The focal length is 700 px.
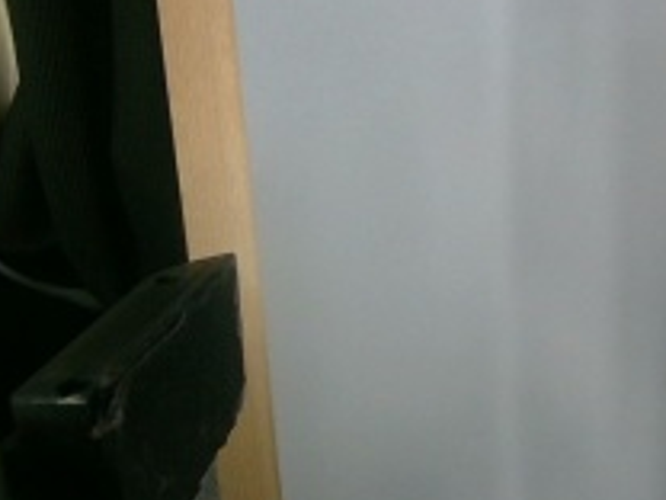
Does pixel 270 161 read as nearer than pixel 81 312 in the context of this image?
Yes

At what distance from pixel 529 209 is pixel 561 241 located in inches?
0.55

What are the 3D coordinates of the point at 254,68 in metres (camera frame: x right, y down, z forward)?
(-0.024, -0.057, 0.225)

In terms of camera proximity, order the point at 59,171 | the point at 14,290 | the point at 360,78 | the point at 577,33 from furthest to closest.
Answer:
the point at 14,290 → the point at 59,171 → the point at 360,78 → the point at 577,33

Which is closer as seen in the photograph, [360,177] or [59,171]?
[360,177]

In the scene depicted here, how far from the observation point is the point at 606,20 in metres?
0.19

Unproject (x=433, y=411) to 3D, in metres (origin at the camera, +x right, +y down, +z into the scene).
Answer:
(0.034, 0.054, 0.230)

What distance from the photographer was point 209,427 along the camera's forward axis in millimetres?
92

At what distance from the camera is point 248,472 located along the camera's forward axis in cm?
25.4

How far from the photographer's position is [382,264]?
225 millimetres

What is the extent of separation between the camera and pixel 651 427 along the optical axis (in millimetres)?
210

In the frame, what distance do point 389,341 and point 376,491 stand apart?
5.6 centimetres

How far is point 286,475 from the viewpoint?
0.25 metres

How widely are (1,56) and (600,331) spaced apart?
25.2 cm

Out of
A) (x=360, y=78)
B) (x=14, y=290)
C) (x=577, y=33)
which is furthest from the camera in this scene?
(x=14, y=290)

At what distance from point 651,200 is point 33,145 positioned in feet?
0.81

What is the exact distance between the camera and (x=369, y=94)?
216mm

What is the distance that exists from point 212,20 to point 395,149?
2.87 inches

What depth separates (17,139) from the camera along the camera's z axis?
0.31 metres

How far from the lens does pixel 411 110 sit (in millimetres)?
213

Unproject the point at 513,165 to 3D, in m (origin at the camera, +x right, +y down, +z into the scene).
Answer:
(0.056, -0.026, 0.208)

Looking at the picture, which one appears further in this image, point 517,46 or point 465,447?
point 465,447

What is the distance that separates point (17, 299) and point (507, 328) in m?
0.28
